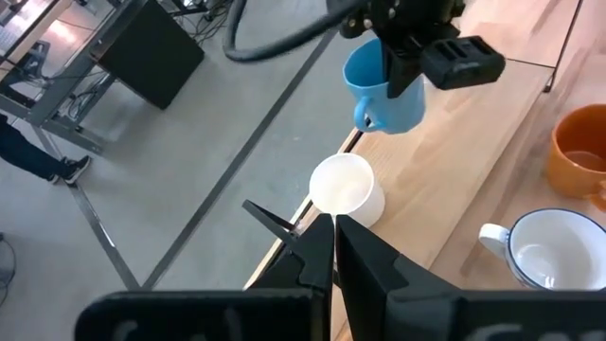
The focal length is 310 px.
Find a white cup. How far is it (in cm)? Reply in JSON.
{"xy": [346, 190], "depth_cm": 38.7}
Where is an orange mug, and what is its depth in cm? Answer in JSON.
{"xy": [575, 171], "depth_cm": 33.7}
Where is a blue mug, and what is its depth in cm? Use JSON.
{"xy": [394, 114], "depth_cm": 36.3}
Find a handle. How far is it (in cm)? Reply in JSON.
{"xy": [493, 236], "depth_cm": 32.7}
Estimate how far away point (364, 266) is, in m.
0.07
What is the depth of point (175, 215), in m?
1.94
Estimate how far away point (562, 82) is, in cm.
46.0
